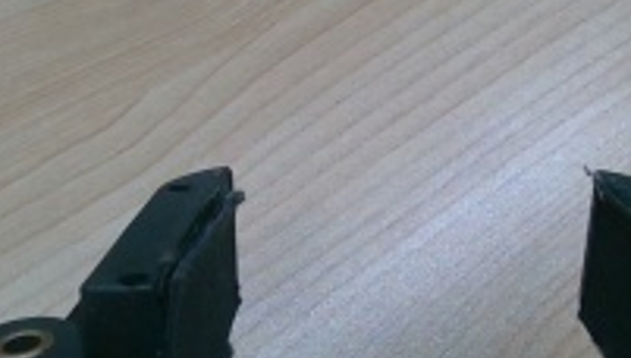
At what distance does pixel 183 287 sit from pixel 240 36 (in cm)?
12.3

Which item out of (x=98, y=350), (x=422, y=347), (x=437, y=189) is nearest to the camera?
(x=98, y=350)

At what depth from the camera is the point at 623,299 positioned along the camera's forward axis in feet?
0.283

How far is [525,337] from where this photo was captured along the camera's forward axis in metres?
0.129

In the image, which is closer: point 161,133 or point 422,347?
point 422,347

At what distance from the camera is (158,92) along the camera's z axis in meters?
0.178

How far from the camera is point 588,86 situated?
163 millimetres

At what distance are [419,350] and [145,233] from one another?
6.8 centimetres

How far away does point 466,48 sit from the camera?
0.175 metres

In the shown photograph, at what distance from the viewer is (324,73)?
0.175 m

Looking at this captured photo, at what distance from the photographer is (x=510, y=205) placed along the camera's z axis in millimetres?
146

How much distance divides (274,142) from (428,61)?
0.045 meters

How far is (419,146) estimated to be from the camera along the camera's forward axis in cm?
15.8

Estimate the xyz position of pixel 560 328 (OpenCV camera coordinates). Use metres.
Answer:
(0.047, 0.029, 0.129)

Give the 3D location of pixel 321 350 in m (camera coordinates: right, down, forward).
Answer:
(0.001, 0.033, 0.132)

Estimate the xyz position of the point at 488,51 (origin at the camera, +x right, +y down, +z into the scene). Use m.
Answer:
(0.044, -0.033, 0.173)

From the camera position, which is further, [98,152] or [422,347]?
[98,152]

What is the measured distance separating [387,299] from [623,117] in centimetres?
7.2

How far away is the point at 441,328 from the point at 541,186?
4.0 cm

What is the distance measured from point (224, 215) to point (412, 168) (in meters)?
0.072

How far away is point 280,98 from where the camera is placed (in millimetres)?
172

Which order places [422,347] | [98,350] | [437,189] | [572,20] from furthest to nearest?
[572,20] > [437,189] > [422,347] > [98,350]

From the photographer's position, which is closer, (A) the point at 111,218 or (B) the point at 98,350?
(B) the point at 98,350
